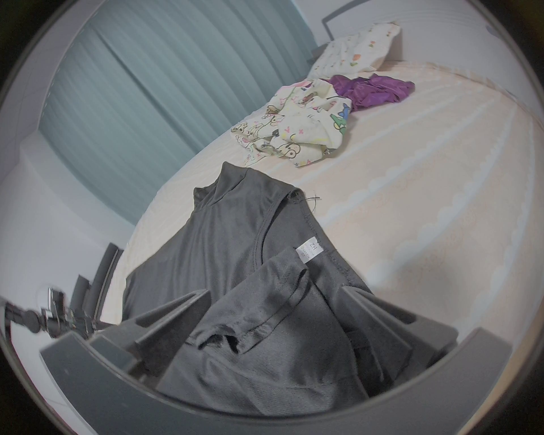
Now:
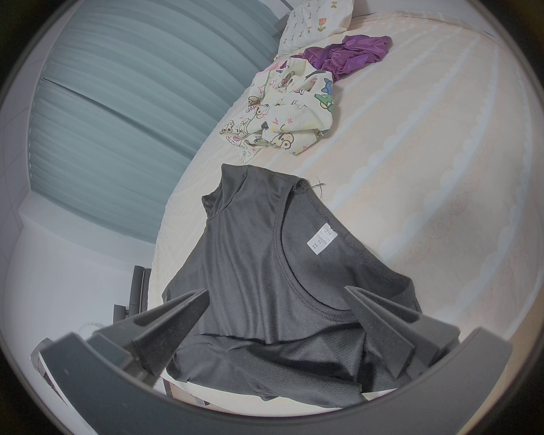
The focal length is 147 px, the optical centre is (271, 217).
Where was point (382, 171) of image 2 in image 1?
[380, 196]
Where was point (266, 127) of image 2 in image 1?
[276, 135]
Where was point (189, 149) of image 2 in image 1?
[197, 143]
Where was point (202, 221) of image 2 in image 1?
[188, 213]
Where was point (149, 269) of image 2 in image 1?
[122, 250]
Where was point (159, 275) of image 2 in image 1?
[129, 257]
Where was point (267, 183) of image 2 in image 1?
[263, 186]
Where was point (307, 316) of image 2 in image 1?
[272, 332]
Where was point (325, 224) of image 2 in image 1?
[313, 238]
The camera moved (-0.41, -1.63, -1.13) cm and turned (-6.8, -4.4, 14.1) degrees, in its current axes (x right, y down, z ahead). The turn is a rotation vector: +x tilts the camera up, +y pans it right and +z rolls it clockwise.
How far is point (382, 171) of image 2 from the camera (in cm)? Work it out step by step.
In image 1: (380, 196)
Lens distortion: too large to triangulate
Depth by eye: about 13.0 cm
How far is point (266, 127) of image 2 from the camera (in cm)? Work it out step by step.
In image 1: (276, 135)
Lens distortion: too large to triangulate
Depth by eye: about 23.7 cm
